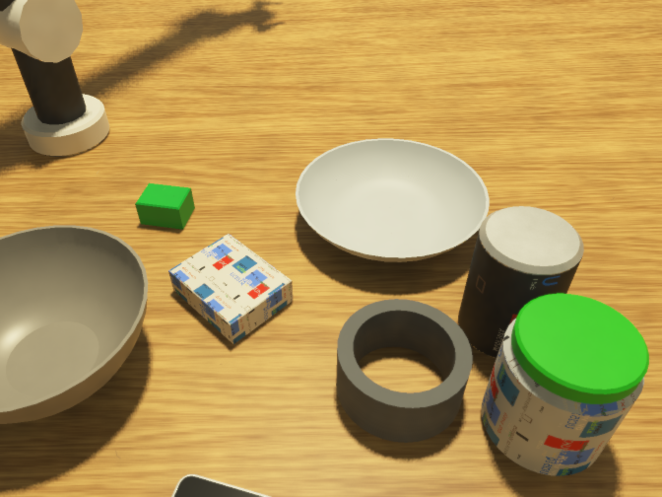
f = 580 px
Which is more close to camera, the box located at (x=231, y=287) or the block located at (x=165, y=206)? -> box
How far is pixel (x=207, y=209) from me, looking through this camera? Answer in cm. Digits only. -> 63.4
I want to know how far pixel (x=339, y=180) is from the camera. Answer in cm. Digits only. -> 64.8
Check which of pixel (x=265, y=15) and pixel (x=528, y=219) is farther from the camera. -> pixel (x=265, y=15)
